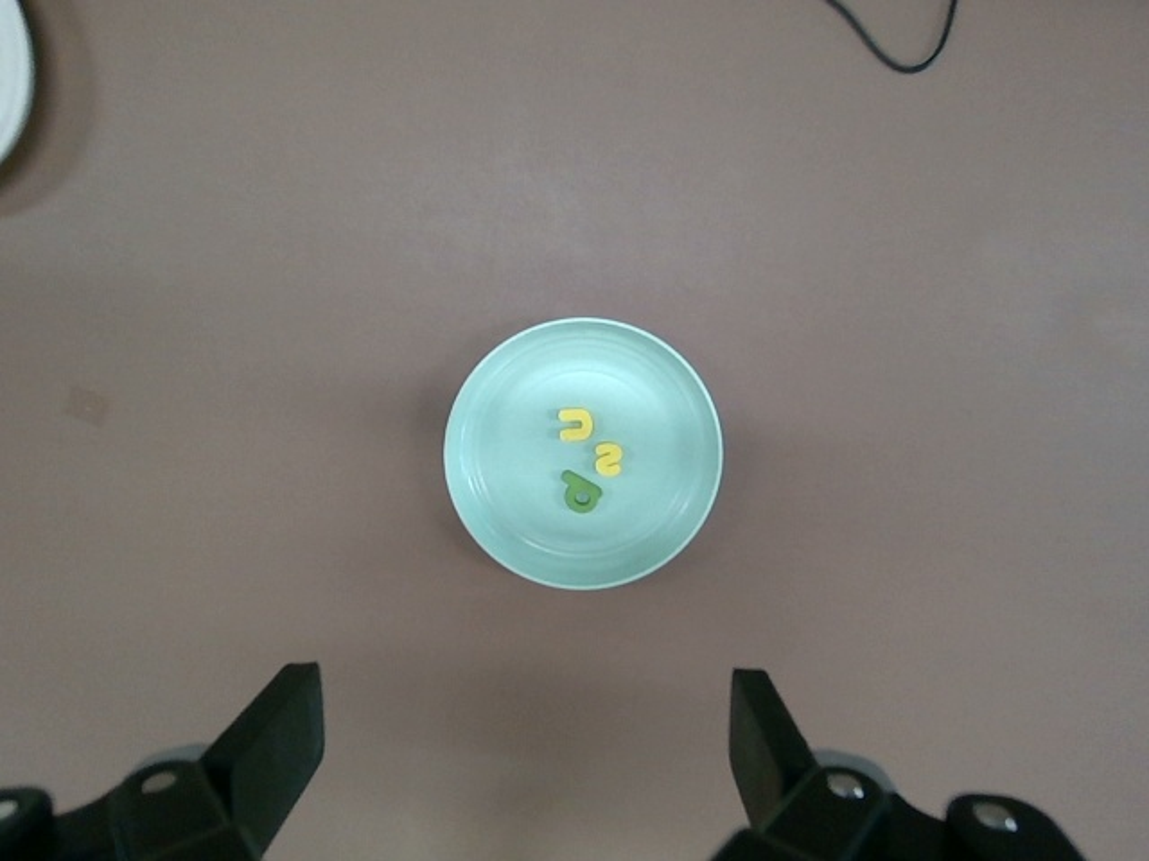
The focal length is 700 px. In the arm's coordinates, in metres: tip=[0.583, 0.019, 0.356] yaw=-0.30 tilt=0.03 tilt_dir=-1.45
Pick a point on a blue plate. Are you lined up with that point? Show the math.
Blue plate: pixel (584, 443)
Going straight down, the gripper lands at: (552, 444)
Gap right in the picture ≈ 0.023 m
Gap up in the picture ≈ 0.000 m
Picture right, in the arm's axes = (cos(yaw), sin(yaw)) = (cos(-0.30), sin(-0.30)) = (0.955, -0.296)
Picture up, in the arm's axes = (-sin(yaw), cos(yaw)) = (0.296, 0.955)
Move = gap right × picture right + gap up × picture up = 0.023 × (0.955, -0.296) + 0.000 × (0.296, 0.955) = (0.022, -0.007) m
Target = tip + move = (0.583, 0.019) + (0.022, -0.007) = (0.605, 0.012) m
Distance to move = √(0.022² + (-0.007)²) = 0.023 m
Lined up (within 0.02 m)? 0.023 ≥ 0.02, so no
